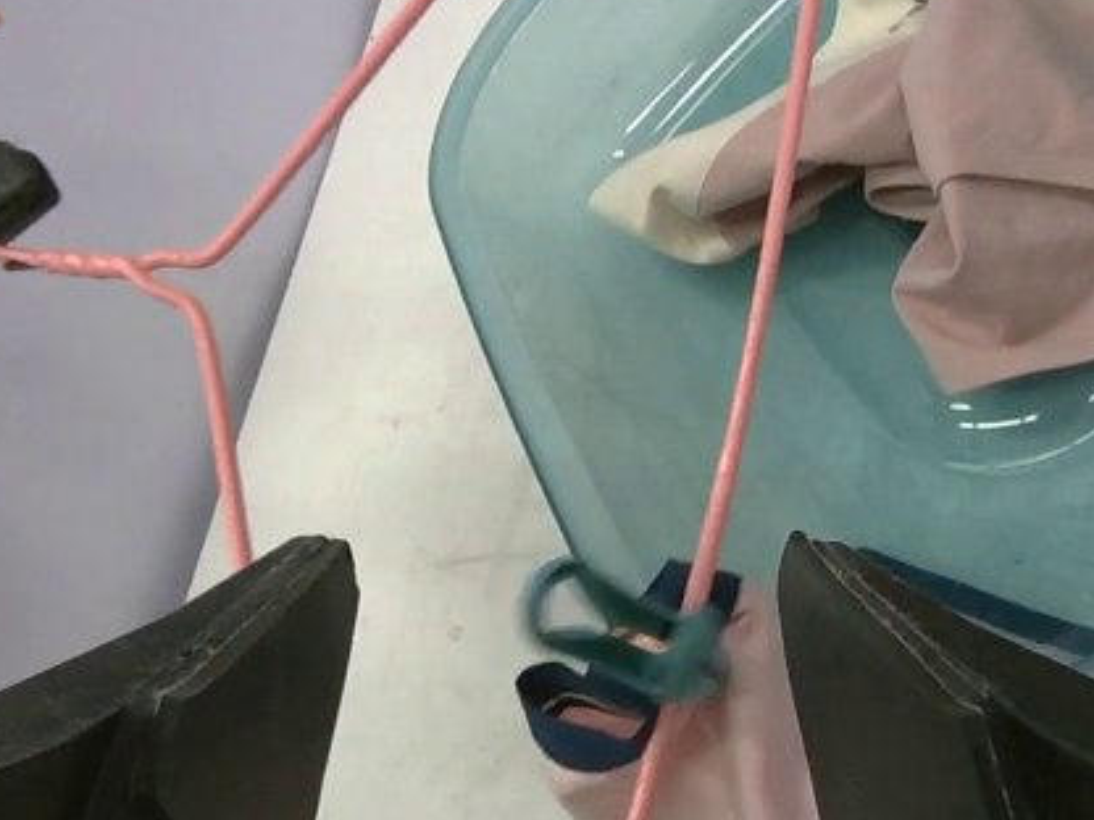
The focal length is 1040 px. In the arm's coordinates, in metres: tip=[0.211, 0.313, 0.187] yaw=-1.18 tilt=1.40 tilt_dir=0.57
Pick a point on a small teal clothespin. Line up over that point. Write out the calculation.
Small teal clothespin: pixel (682, 674)
Going straight down, the gripper lands at: (1066, 715)
Offset right in the image ≈ -0.026 m
Offset up in the image ≈ -0.005 m (as if seen from straight overhead; perspective puts the point's pixel above the landing spot)
Image right, in the arm's axes = (cos(yaw), sin(yaw)) = (cos(-1.18), sin(-1.18)) = (0.381, -0.925)
Image up, in the arm's axes = (-sin(yaw), cos(yaw)) = (0.925, 0.381)
Move = offset right × image right + offset up × image up = -0.026 × (0.381, -0.925) + (-0.005) × (0.925, 0.381) = (-0.015, 0.022) m
Target = tip + move = (0.211, 0.313) + (-0.015, 0.022) = (0.196, 0.335) m
Distance to move = √((-0.015)² + 0.022²) = 0.027 m
Already lined up (within 0.02 m)? 0.027 ≥ 0.02, so no
